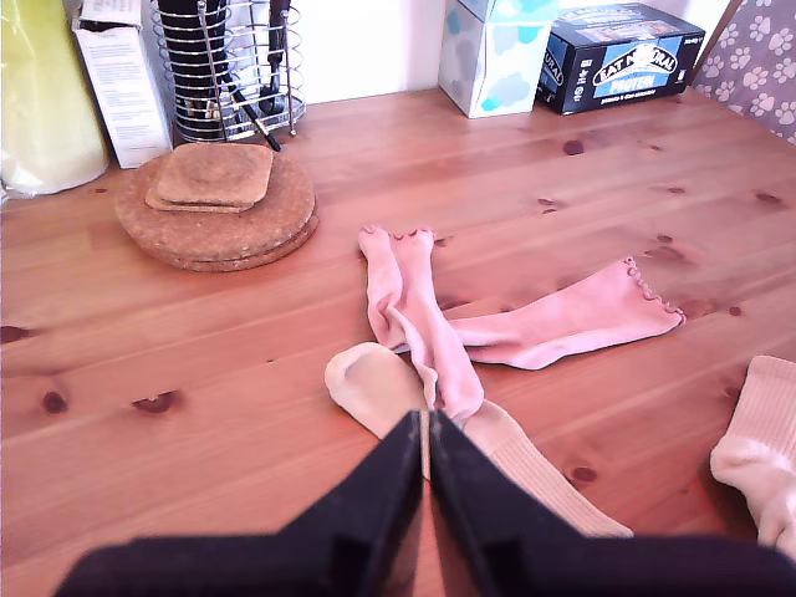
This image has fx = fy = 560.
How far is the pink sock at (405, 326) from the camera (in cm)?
43.2
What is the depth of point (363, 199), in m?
0.606
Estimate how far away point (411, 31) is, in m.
0.758
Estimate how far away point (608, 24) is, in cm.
78.8
